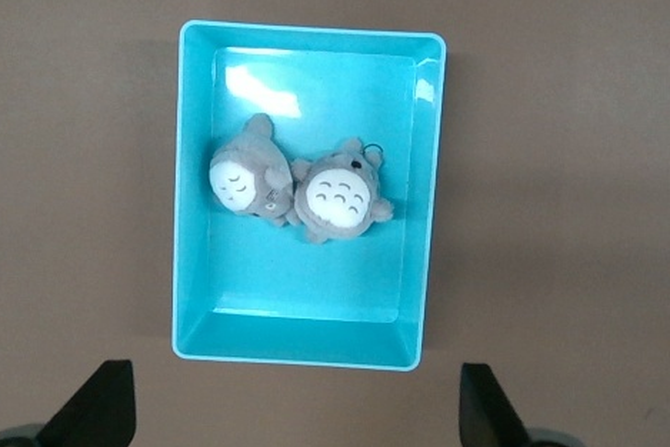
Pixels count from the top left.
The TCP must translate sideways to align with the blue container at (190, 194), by 13.1 cm left.
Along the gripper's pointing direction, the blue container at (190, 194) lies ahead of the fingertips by 39.2 cm.
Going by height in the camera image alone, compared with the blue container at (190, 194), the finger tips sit lower.
